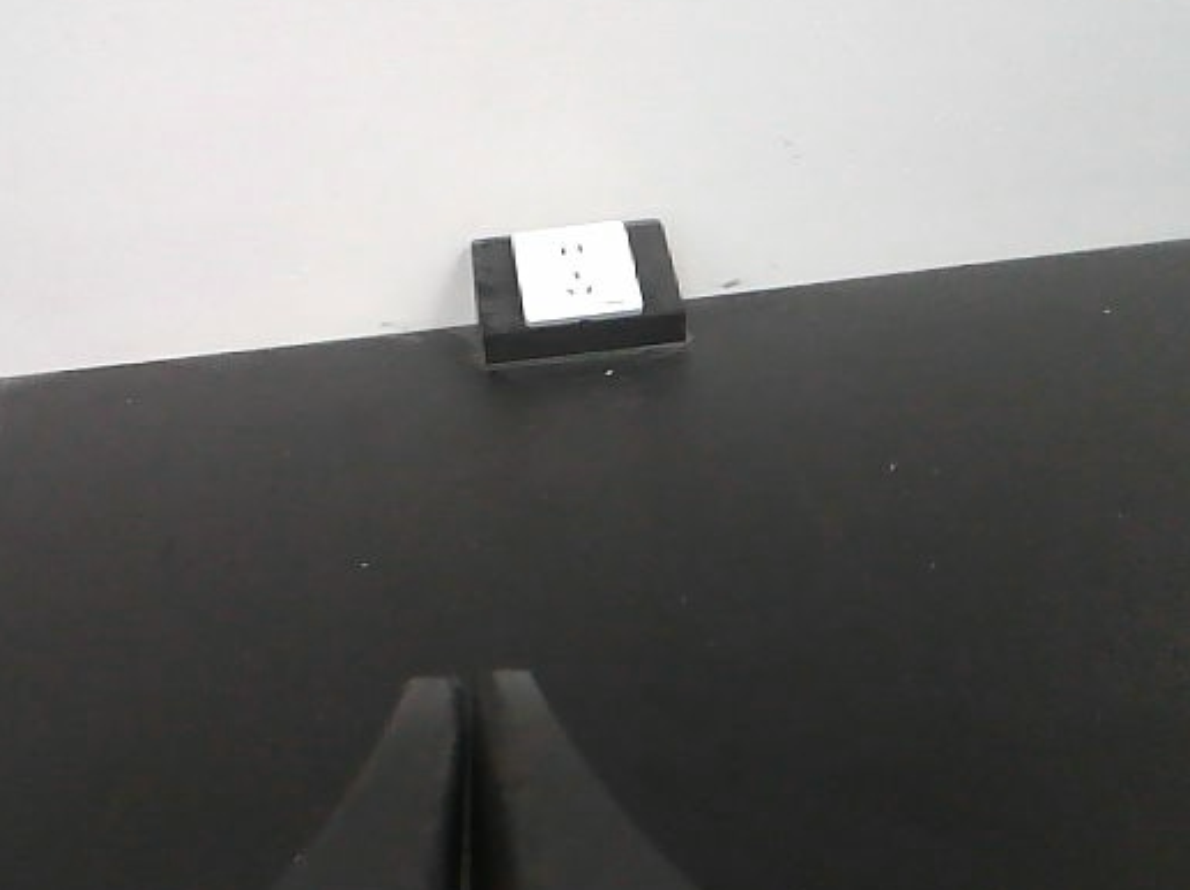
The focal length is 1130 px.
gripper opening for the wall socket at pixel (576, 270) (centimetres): 8.4
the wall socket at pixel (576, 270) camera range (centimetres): 82.4
